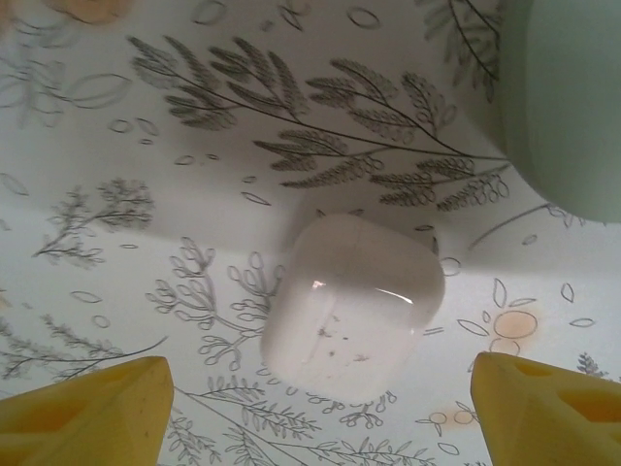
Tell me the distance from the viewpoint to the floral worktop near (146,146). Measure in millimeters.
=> Close to 114 mm.
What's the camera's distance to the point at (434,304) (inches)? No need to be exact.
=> The camera is 4 in from the point at (434,304).
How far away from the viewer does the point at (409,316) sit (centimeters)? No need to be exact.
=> That's 10 cm.
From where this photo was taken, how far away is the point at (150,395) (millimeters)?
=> Around 84 mm.
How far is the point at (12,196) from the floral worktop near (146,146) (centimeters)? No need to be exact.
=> The distance is about 6 cm.
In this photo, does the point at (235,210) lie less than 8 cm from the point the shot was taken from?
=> no
